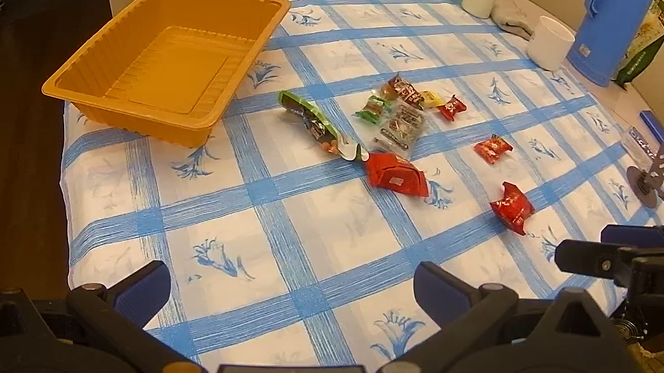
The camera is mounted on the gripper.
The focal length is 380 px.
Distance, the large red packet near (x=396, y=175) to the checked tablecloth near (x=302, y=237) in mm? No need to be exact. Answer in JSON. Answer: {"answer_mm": 114}
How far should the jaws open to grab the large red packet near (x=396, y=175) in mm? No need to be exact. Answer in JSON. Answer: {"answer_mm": 34}
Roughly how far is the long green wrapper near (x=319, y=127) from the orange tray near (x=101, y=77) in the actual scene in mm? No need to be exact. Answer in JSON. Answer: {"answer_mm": 278}
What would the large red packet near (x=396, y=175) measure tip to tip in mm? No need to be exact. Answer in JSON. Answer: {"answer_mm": 69}
